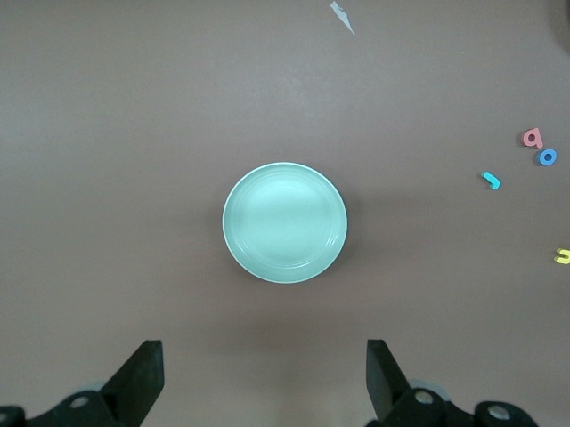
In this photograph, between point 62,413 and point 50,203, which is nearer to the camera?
point 62,413

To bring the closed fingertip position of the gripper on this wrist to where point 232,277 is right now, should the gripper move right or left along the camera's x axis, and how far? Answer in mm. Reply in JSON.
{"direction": "left", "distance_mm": 86}

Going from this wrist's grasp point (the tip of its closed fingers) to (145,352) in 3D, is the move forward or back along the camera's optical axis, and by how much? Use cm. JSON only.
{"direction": "back", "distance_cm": 2.8}

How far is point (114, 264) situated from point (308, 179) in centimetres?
36.8

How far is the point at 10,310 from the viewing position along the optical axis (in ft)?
2.06

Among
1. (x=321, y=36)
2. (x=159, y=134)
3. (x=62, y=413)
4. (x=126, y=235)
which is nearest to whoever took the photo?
(x=62, y=413)

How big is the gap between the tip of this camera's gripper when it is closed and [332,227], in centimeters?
40.3

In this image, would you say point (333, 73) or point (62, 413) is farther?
point (333, 73)

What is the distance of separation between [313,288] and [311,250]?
7.2 centimetres

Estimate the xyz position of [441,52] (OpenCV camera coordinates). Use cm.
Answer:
(22.6, -24.2, 50.4)

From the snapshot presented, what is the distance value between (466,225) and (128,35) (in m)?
0.60

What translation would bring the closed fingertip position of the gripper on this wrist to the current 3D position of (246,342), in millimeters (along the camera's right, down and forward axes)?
(-64, 163, 456)

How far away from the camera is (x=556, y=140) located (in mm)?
523

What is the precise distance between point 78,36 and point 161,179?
0.24m

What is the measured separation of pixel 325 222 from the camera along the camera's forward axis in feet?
1.83

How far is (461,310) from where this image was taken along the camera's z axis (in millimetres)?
590

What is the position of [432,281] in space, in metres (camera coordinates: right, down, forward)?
(0.244, 0.109, 0.581)

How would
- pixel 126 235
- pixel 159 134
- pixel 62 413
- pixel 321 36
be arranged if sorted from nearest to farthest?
pixel 62 413, pixel 321 36, pixel 159 134, pixel 126 235

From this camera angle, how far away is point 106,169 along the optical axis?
56.3 centimetres

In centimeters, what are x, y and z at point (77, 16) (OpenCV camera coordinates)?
(-31.5, -30.2, 51.4)

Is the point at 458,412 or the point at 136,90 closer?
the point at 458,412

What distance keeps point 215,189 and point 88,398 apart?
1.552ft

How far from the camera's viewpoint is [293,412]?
2.130 feet

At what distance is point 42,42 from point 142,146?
21.2 centimetres

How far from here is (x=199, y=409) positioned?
65.7cm

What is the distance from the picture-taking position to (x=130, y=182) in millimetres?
566

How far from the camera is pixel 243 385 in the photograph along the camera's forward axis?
25.23 inches
